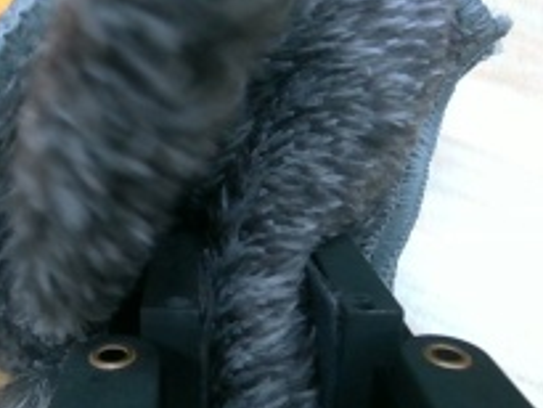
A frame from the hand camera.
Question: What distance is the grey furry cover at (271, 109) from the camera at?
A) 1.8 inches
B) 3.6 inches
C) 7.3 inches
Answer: B) 3.6 inches

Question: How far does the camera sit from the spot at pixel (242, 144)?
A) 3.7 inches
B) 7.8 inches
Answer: A) 3.7 inches

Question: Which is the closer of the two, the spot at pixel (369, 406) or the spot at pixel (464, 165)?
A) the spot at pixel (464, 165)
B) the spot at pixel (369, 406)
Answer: B) the spot at pixel (369, 406)

